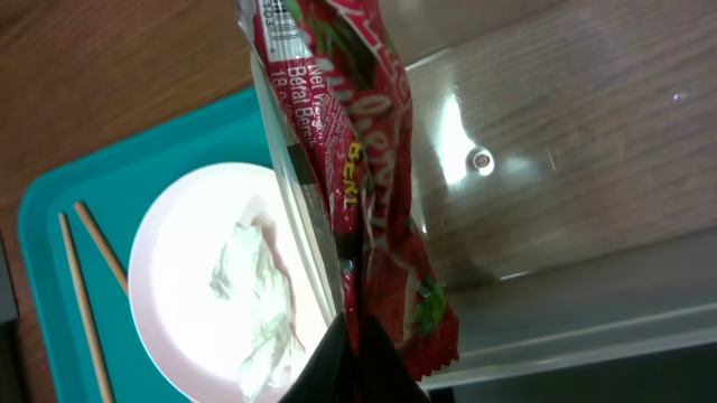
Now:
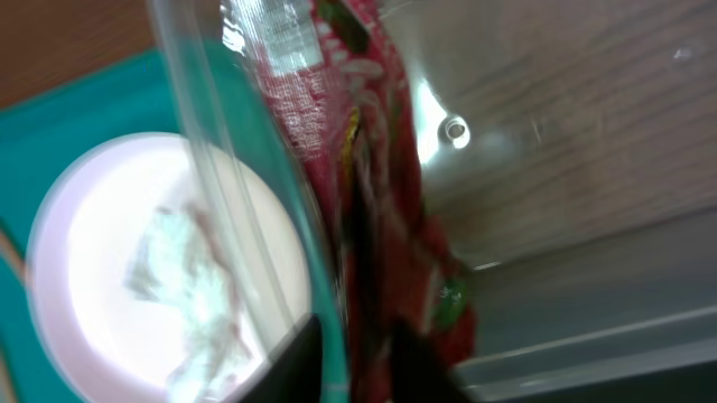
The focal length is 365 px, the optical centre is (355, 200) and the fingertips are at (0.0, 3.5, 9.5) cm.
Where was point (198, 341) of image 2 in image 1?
[264, 334]
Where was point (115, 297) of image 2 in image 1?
[196, 296]
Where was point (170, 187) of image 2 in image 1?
[244, 206]
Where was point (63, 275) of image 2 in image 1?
[149, 278]
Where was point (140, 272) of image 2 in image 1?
[222, 276]
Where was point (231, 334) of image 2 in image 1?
[290, 330]
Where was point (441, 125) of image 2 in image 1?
[469, 155]
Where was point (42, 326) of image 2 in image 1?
[135, 323]
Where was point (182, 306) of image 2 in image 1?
[252, 305]
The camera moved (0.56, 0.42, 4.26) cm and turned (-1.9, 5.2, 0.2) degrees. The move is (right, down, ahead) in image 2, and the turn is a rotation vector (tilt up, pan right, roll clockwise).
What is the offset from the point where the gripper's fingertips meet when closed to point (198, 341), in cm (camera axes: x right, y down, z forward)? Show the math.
Same point in image 1: (264, 334)
Lens distortion: small
Without the rotation = (264, 334) rotated by (1.9, -5.2, -0.2) degrees = (230, 324)
Disparity in x = 230 − 198 = 32 px
Pixels from centre = 230 − 355 = -125 px
Depth = (focal length × move right − pixels from centre × move ahead) ÷ disparity = (365 × 0.56 − (-125) × 4.26) ÷ 32 = (204.4 − (-532.5)) ÷ 32 = 736.9 ÷ 32 = 23.0 cm
Right of the camera ≈ -10.0 cm
Down from the camera ≈ 9.0 cm
Offset = (right, down, depth) − fingertips = (-10.0, 9.0, 23.0) − (0.0, 3.5, 9.5) = (-10.0, 5.5, 13.5) cm
Between the fingers? no
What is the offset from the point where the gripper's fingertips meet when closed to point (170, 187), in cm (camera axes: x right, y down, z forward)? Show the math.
Same point in image 1: (244, 206)
Lens distortion: small
Without the rotation = (244, 206) rotated by (1.9, -5.2, -0.2) degrees = (207, 194)
Disparity in x = 207 − 170 = 37 px
Pixels from centre = 207 − 355 = -148 px
Depth = (focal length × move right − pixels from centre × move ahead) ÷ disparity = (365 × 0.56 − (-148) × 4.26) ÷ 37 = (204.4 − (-630.48)) ÷ 37 = 834.88 ÷ 37 = 22.6 cm
Right of the camera = (x − centre x) × depth ÷ focal length = (170 − 355) × 22.6 ÷ 365 = -11.5 cm
Down from the camera = (y − centre y) × depth ÷ focal length = (187 − 200) × 22.6 ÷ 365 = -0.8 cm
Offset = (right, down, depth) − fingertips = (-11.5, -0.8, 22.6) − (0.0, 3.5, 9.5) = (-11.5, -4.3, 13.1) cm
Between the fingers? no
